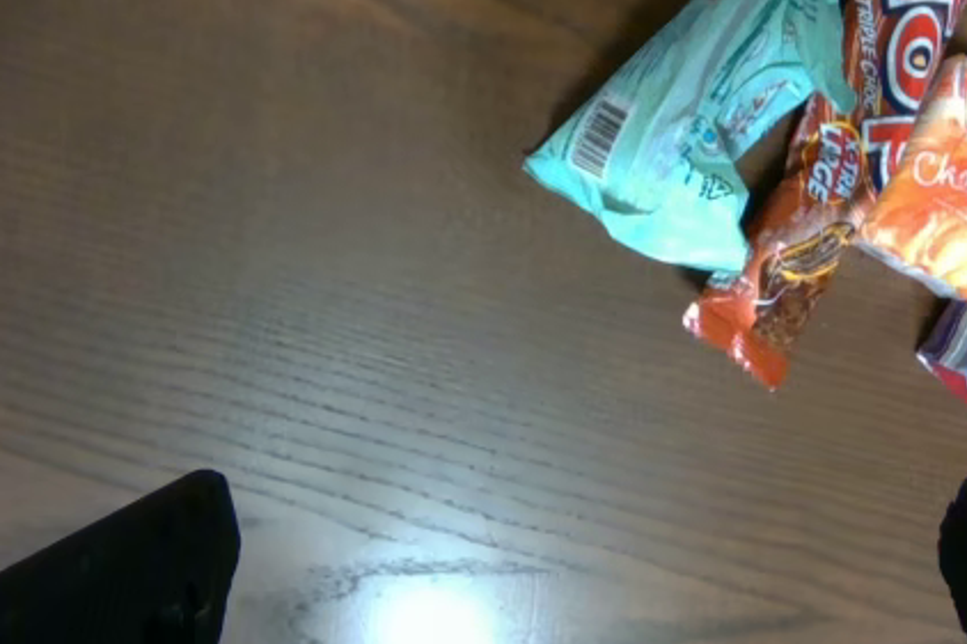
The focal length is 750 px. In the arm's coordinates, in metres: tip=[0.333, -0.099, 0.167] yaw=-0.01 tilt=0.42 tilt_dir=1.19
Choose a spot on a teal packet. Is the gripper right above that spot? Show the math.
Teal packet: pixel (695, 129)
Where the gripper would land: (506, 314)
Error right in the picture ≈ 0.055 m
Error up in the picture ≈ 0.063 m
Picture right, in the arm's axes = (cos(yaw), sin(yaw)) = (cos(-0.01), sin(-0.01)) = (1.000, -0.010)
Picture up, in the arm's axes = (-sin(yaw), cos(yaw)) = (0.010, 1.000)
Move = error right × picture right + error up × picture up = 0.055 × (1.000, -0.010) + 0.063 × (0.010, 1.000) = (0.056, 0.062) m
Target = tip + move = (0.333, -0.099) + (0.056, 0.062) = (0.389, -0.037) m
Length of the move = √(0.056² + 0.062²) = 0.084 m
Lined up (within 0.02 m)? 0.084 ≥ 0.02, so no
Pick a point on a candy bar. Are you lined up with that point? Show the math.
Candy bar: pixel (853, 138)
Where the gripper would land: (506, 314)
Error right in the picture ≈ 0.113 m
Error up in the picture ≈ 0.062 m
Picture right, in the arm's axes = (cos(yaw), sin(yaw)) = (cos(-0.01), sin(-0.01)) = (1.000, -0.010)
Picture up, in the arm's axes = (-sin(yaw), cos(yaw)) = (0.010, 1.000)
Move = error right × picture right + error up × picture up = 0.113 × (1.000, -0.010) + 0.062 × (0.010, 1.000) = (0.114, 0.061) m
Target = tip + move = (0.333, -0.099) + (0.114, 0.061) = (0.447, -0.038) m
Length of the move = √(0.114² + 0.061²) = 0.129 m
Lined up (within 0.02 m)? 0.129 ≥ 0.02, so no
